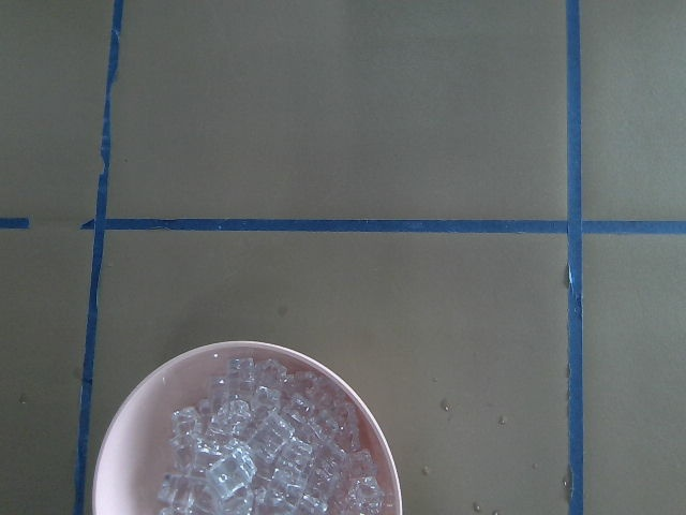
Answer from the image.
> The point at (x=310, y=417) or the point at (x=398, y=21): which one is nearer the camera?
The point at (x=310, y=417).
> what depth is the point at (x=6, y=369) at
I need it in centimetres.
About 44.9cm.
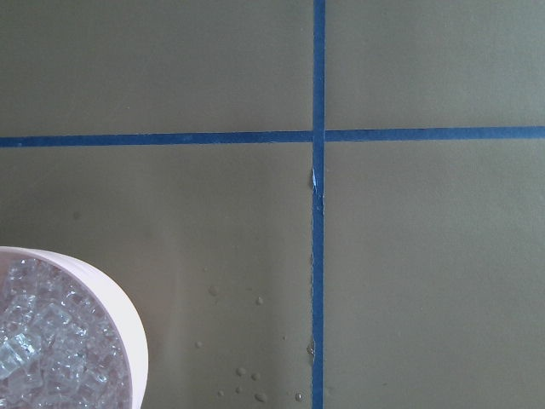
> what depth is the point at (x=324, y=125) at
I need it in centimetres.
About 35.4cm.
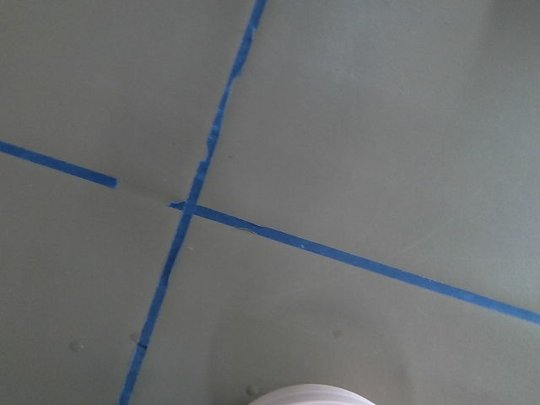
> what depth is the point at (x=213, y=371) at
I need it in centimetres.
About 37.4cm.
